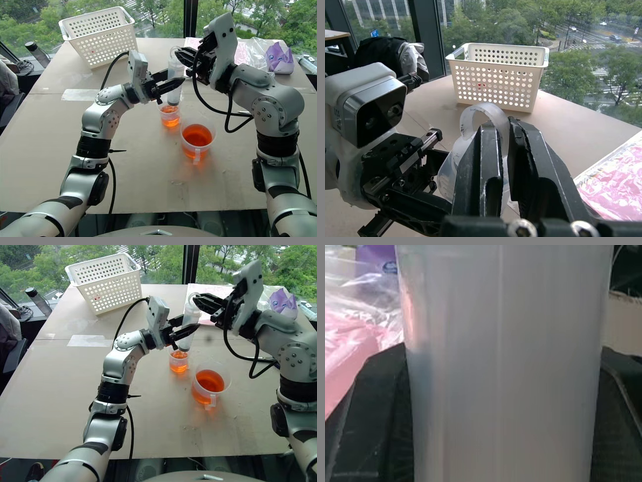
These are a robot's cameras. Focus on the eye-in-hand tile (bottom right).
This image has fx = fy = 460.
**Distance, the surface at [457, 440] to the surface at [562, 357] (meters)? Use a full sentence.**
The distance of the surface at [457, 440] from the surface at [562, 357] is about 0.023 m.

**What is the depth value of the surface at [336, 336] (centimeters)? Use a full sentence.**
Looking through the camera, the surface at [336, 336] is about 36.6 cm away.

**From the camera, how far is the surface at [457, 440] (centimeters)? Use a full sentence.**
The surface at [457, 440] has a depth from the camera of 8.1 cm.

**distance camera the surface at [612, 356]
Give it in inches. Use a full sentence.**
The distance from the camera to the surface at [612, 356] is 3.4 in.

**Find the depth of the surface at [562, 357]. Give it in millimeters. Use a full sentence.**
The estimated depth of the surface at [562, 357] from the camera is 76 mm.

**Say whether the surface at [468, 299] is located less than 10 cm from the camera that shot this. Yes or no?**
Yes

